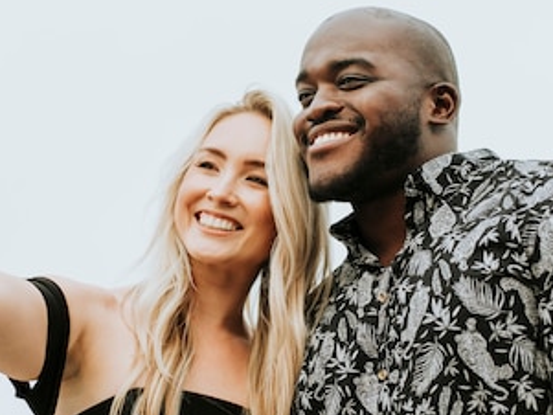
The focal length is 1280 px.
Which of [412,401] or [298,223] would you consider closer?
[412,401]

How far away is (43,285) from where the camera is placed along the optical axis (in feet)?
10.4

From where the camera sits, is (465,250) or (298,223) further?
(298,223)

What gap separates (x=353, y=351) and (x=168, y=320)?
0.70 meters

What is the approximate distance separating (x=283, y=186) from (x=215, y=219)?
0.21 m

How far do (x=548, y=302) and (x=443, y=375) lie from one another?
252mm

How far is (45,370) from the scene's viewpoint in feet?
10.3

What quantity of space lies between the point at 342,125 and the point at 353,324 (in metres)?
0.45

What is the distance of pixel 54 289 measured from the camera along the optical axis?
10.5ft

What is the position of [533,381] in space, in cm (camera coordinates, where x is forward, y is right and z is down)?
(242, 49, 33)

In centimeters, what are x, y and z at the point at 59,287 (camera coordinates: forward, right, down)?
(324, -55, 20)

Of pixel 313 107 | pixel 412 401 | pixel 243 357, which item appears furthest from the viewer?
pixel 243 357

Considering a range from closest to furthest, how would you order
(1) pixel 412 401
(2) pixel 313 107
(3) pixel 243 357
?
(1) pixel 412 401
(2) pixel 313 107
(3) pixel 243 357

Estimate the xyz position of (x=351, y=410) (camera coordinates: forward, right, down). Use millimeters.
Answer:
(2793, 165, 445)

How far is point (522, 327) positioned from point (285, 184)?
1.16 metres

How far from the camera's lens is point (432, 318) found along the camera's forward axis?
8.37 ft

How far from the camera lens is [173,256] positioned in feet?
11.6

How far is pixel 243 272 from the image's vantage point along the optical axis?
11.8ft

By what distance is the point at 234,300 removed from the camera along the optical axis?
3634 millimetres

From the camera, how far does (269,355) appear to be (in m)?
3.36

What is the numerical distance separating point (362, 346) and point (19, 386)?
928 millimetres

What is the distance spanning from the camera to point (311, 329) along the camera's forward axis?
133 inches

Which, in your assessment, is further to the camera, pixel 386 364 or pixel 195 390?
pixel 195 390
